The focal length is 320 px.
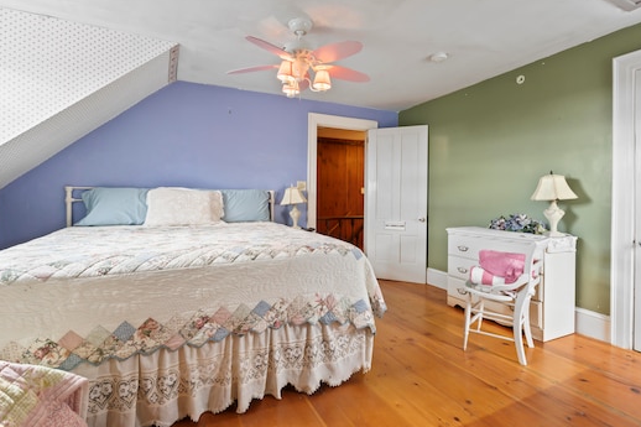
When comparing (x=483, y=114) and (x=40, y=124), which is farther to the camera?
(x=483, y=114)

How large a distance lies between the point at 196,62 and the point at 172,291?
2328 millimetres

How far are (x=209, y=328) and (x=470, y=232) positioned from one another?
2433mm

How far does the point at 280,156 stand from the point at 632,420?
355cm

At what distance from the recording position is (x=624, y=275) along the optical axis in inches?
91.8

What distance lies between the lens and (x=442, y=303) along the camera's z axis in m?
3.35

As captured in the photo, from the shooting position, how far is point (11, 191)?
116 inches

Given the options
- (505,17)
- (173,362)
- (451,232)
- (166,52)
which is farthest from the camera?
(451,232)

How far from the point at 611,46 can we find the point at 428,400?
2880mm

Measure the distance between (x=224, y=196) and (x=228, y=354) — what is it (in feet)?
6.86

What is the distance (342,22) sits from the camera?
216 cm

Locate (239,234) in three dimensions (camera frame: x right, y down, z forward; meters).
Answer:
(-0.59, 0.15, 2.35)

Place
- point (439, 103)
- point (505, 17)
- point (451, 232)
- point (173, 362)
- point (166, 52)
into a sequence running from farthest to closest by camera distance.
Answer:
1. point (439, 103)
2. point (451, 232)
3. point (166, 52)
4. point (505, 17)
5. point (173, 362)

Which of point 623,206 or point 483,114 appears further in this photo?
point 483,114

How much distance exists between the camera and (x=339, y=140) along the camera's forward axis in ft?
20.6

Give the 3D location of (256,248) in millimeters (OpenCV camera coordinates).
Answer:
(-343, 182, 1742)

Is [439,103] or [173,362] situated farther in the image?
[439,103]

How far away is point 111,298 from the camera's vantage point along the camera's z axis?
55.8 inches

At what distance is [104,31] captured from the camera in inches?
91.3

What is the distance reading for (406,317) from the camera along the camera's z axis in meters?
2.99

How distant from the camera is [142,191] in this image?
3113 millimetres

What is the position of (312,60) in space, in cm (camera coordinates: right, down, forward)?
(-5, -106, 213)

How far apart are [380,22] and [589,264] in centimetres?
250
